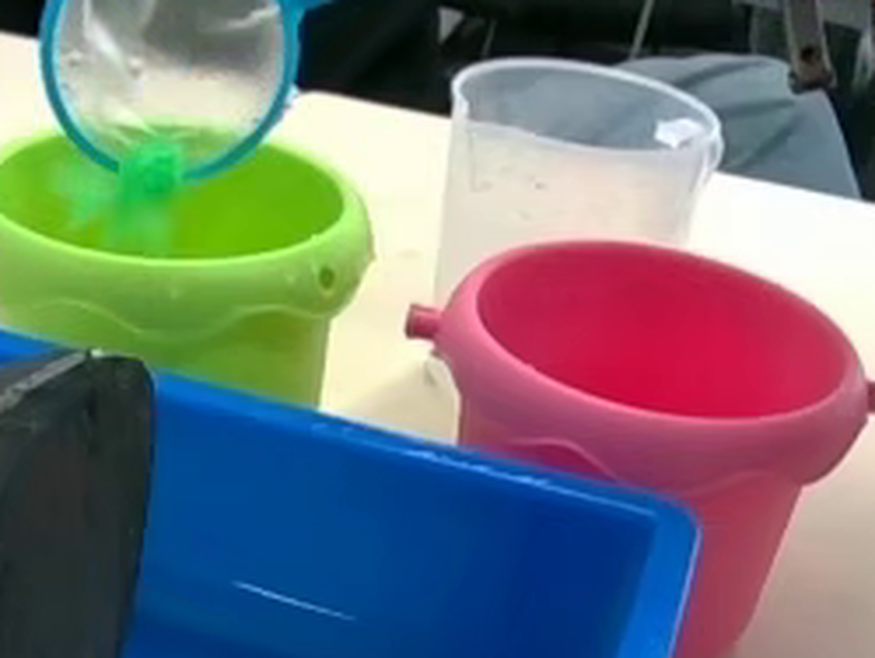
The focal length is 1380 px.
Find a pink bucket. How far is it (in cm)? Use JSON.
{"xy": [680, 376], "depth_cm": 38.4}
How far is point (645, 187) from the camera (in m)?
0.368
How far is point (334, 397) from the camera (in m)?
0.443
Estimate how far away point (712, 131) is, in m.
0.365
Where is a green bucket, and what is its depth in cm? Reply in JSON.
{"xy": [33, 194], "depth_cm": 37.0}
